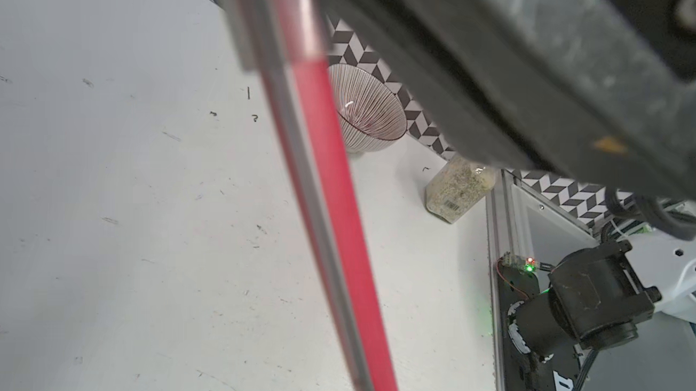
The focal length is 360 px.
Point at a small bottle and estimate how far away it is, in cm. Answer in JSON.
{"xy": [464, 180], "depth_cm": 44.3}
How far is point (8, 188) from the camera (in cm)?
24.7
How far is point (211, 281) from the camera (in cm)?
28.5
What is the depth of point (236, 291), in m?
0.291
